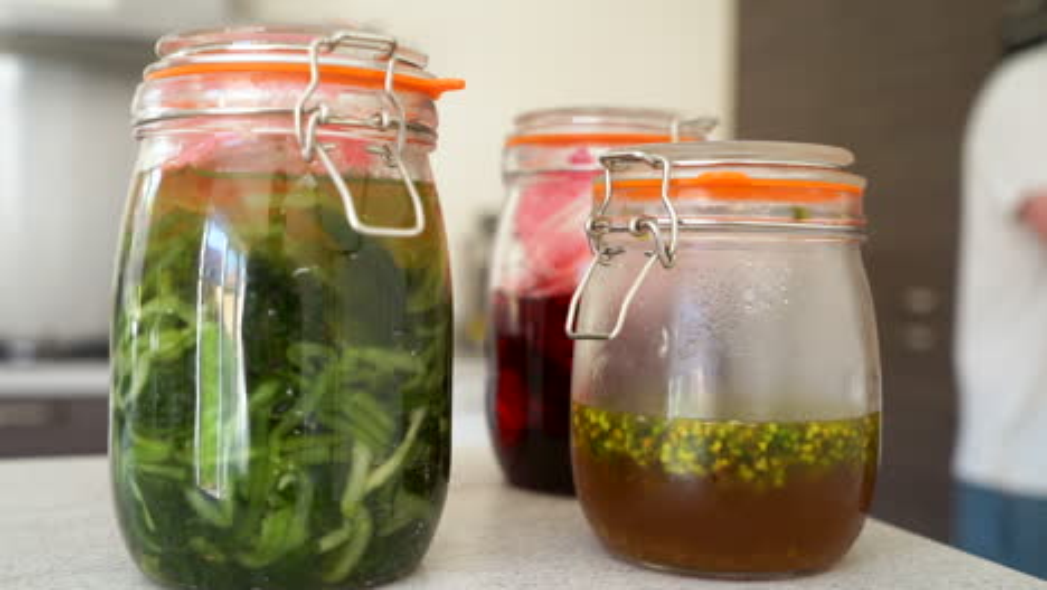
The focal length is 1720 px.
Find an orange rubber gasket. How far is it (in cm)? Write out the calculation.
Pixel: (325, 72)
Opposite edges: (146, 74), (464, 83)
Size in the image = √((464 - 146)² + (83 - 74)²) = 318 px
Physical size ≈ 10.9 cm
Depth = focal length · physical size / size in the image = 1720 · 10.9 / 318 = 59.0 cm
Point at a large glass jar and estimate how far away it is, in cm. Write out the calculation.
Pixel: (725, 360)
Opposite edges: (725, 141), (725, 575)
Size in the image = 575 - 141 = 434 px
Physical size ≈ 15.4 cm
Depth = focal length · physical size / size in the image = 1720 · 15.4 / 434 = 61.0 cm
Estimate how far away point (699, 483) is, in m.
0.60
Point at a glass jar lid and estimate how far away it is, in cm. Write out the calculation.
Pixel: (300, 94)
Opposite edges: (151, 65), (435, 121)
Size in the image = √((435 - 151)² + (121 - 65)²) = 289 px
Physical size ≈ 9.7 cm
Depth = focal length · physical size / size in the image = 1720 · 9.7 / 289 = 57.7 cm
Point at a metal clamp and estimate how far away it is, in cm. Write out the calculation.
Pixel: (385, 121)
Opposite edges: (332, 34), (388, 235)
Size in the image = √((388 - 332)² + (235 - 34)²) = 209 px
Physical size ≈ 6.8 cm
Depth = focal length · physical size / size in the image = 1720 · 6.8 / 209 = 56.0 cm
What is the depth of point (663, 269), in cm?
61.6
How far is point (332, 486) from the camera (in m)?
0.56
